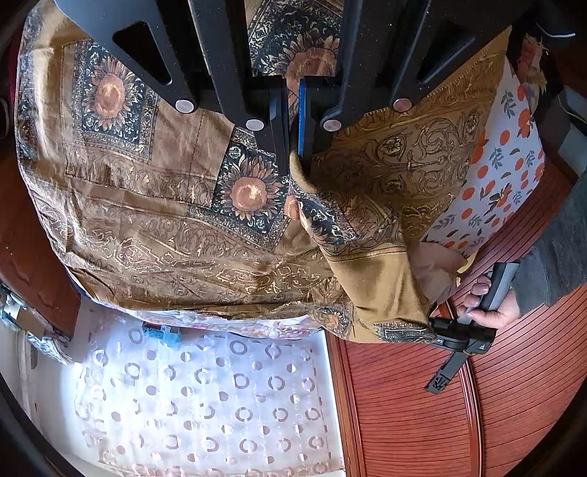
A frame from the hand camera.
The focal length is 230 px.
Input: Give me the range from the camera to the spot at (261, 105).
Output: 7.1 centimeters
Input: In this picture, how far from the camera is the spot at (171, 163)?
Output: 15.2 centimeters
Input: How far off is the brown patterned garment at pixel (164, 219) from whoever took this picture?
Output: 19.0 centimeters
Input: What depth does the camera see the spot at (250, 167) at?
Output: 16.8 centimeters
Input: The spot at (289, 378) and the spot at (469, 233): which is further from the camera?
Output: the spot at (289, 378)
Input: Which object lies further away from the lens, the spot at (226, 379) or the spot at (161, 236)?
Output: the spot at (226, 379)
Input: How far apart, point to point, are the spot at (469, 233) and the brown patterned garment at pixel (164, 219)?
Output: 40.8 centimeters
